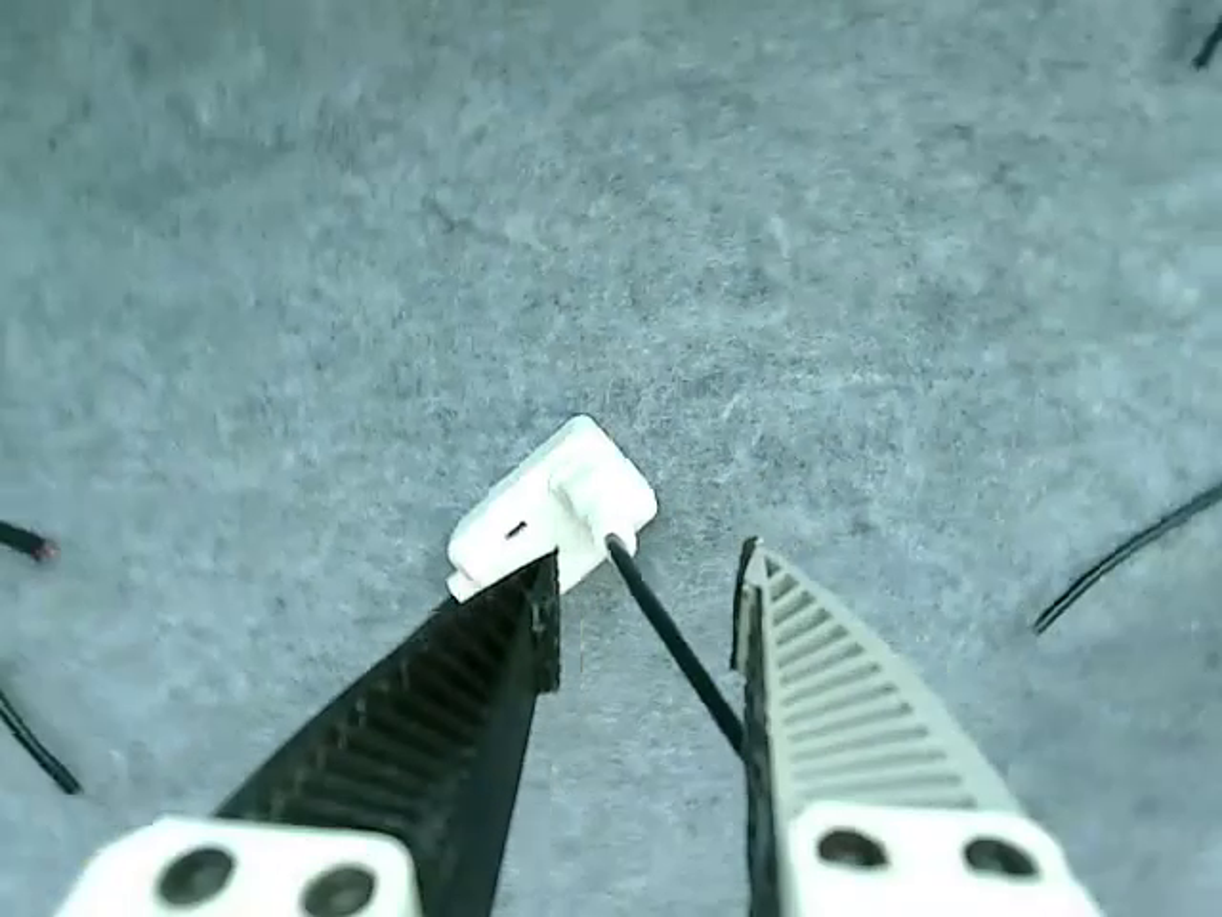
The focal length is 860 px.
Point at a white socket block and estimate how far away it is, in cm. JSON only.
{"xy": [554, 505], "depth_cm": 21.5}
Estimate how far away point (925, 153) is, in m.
0.209
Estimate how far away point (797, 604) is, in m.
0.115
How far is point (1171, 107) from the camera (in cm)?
20.8
